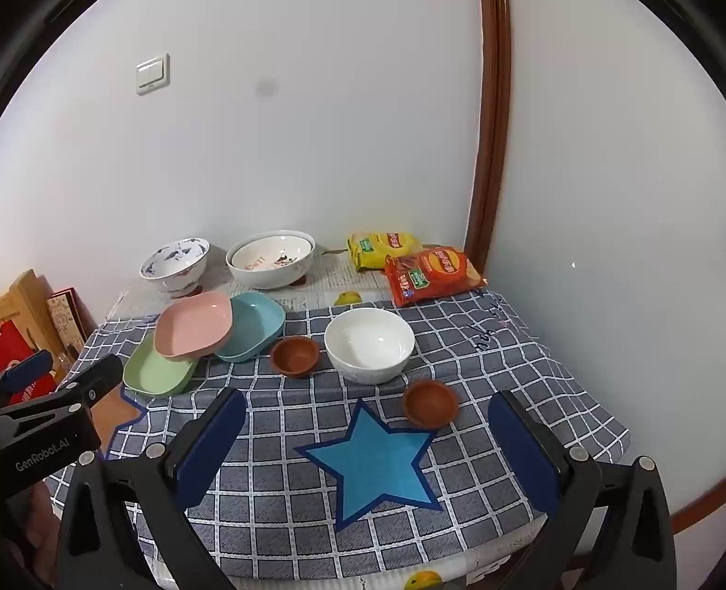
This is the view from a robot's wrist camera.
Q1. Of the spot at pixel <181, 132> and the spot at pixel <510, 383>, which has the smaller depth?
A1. the spot at pixel <510, 383>

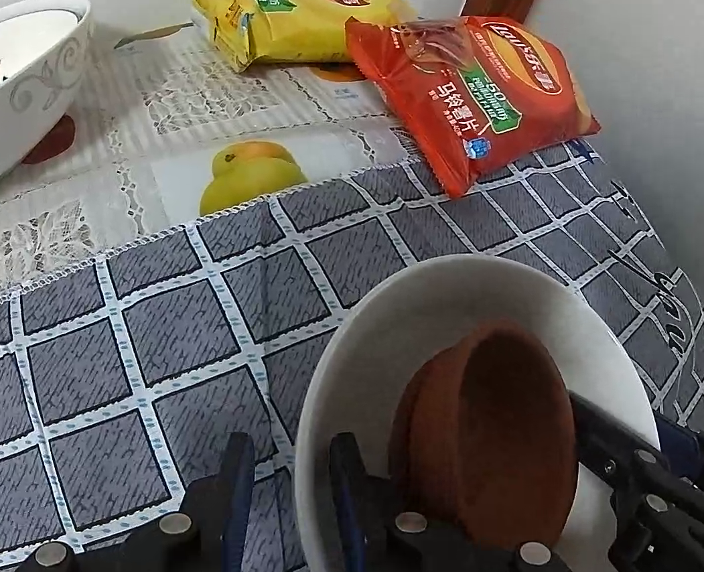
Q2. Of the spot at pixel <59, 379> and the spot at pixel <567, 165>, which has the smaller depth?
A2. the spot at pixel <59, 379>

